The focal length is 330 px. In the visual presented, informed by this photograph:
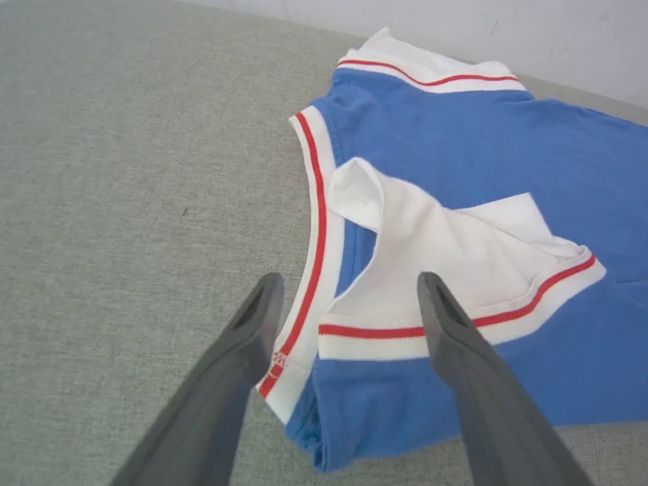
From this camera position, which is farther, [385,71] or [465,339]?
[385,71]

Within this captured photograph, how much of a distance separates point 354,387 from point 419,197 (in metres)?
0.09

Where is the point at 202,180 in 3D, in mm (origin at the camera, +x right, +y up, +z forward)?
(-71, 37, 204)

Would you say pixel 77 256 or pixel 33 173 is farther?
pixel 33 173

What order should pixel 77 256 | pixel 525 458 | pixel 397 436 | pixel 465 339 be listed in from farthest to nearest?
pixel 77 256, pixel 397 436, pixel 465 339, pixel 525 458

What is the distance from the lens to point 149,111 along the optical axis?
0.23 meters

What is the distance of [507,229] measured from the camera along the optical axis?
0.592 ft

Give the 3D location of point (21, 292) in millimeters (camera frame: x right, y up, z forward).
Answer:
(-142, -23, 170)

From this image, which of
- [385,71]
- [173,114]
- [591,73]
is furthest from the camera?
[591,73]

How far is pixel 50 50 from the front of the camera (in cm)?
27.0

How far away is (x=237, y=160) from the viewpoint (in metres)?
0.21

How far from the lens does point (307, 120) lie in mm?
218

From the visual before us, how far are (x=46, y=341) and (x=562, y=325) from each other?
24.7 cm

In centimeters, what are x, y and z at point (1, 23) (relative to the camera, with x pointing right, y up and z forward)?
(-27.9, 18.9, 29.6)

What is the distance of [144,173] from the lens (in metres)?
0.20

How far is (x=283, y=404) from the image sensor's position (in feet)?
0.47

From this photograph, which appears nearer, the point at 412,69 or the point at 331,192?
the point at 331,192

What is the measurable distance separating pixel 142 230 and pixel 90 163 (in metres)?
0.06

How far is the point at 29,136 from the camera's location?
218 mm

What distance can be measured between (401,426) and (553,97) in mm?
348

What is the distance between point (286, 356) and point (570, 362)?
0.15 m

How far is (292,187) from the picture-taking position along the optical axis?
0.21m

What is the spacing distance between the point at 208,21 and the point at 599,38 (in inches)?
18.86
